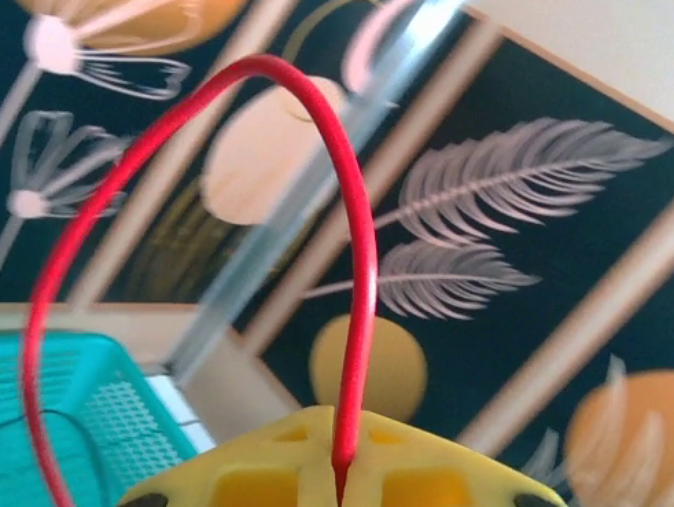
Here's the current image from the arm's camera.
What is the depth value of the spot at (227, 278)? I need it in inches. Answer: Roughly 35.0in.
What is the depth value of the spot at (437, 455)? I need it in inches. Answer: Roughly 3.0in.
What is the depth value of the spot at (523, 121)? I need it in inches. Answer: Roughly 28.4in.
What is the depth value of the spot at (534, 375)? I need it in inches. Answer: Roughly 27.4in.
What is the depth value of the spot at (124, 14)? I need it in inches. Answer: Roughly 18.8in.
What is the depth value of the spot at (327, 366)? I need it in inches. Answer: Roughly 32.8in.
